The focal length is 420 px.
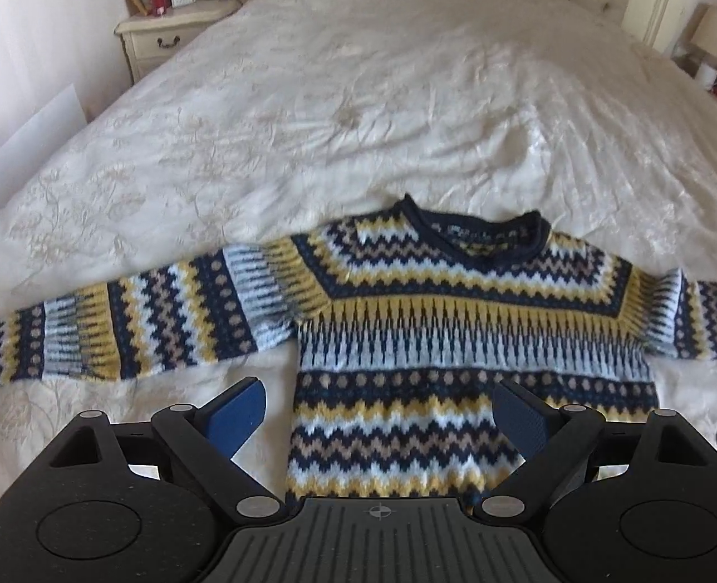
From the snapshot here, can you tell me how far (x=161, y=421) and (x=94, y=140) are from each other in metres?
0.686

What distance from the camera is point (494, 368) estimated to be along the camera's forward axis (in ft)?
1.265

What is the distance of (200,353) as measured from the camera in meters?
0.386

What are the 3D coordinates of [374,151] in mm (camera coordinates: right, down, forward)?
(23, -206, 585)

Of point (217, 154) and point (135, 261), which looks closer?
point (135, 261)

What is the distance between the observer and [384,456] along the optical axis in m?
0.328

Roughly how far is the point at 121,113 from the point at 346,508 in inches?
31.75

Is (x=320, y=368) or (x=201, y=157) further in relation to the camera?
(x=201, y=157)

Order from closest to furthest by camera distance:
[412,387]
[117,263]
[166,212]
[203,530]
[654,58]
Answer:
[203,530], [412,387], [117,263], [166,212], [654,58]

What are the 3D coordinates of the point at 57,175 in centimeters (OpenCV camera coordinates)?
(-47.3, -17.8, 50.3)

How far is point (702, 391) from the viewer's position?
0.361 m

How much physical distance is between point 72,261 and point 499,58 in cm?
100.1

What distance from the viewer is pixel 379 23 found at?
0.959m

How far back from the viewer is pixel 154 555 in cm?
4.6

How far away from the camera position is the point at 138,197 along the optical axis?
49.6 cm

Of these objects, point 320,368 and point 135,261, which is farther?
point 135,261

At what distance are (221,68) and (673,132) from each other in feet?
3.531

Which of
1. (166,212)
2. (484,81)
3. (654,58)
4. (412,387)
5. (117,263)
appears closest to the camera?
(412,387)

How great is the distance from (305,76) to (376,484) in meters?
0.727

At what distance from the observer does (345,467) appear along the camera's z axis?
1.041 ft

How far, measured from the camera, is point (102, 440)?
7.7cm

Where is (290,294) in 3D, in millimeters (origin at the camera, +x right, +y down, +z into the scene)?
(-71, 3, 430)

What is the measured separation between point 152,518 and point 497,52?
1.141 meters
